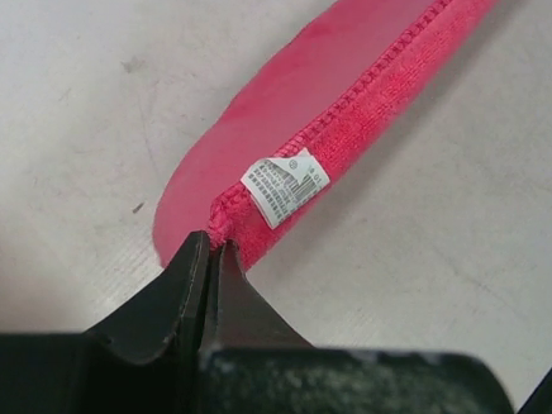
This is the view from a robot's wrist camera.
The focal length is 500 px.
depth to point (63, 12) (centimetres) = 43.4
point (481, 290) depth from viewpoint (centimetres) = 44.1
sensor-to-point (214, 309) distance (centimetres) = 9.0
point (545, 87) range from camera (centimetres) = 47.1
less depth (point (333, 379) vs point (480, 182)) = point (333, 379)
point (415, 34) z-depth (centimetres) = 17.5
point (480, 182) / point (415, 34) distance (centimetres) = 30.9
